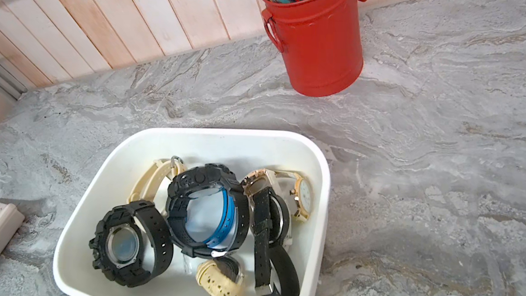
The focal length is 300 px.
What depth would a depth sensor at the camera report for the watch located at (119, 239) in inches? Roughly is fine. 11
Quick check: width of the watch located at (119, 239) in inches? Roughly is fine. 3
